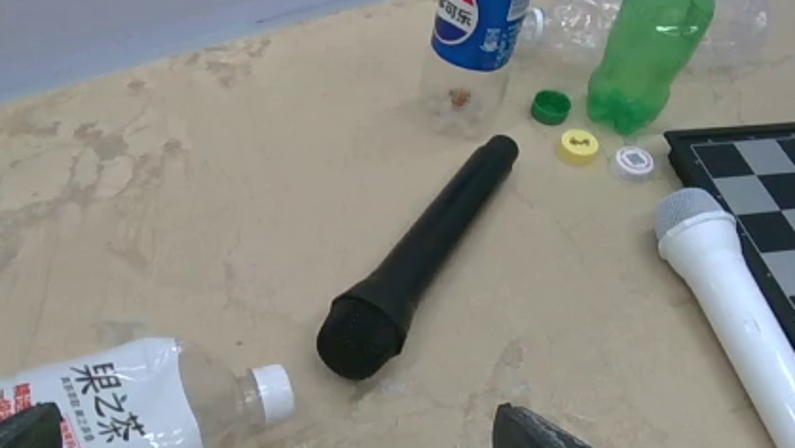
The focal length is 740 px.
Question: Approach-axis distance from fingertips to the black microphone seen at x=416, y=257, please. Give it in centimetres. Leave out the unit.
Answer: 25

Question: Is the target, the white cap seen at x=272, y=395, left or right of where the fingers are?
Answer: left

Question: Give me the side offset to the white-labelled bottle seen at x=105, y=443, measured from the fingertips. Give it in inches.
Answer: left: 3

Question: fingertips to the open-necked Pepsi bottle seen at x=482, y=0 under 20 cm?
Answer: no

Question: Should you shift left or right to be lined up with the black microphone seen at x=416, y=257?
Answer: right

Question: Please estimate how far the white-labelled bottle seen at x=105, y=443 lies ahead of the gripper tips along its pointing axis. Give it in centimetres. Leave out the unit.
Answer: 10

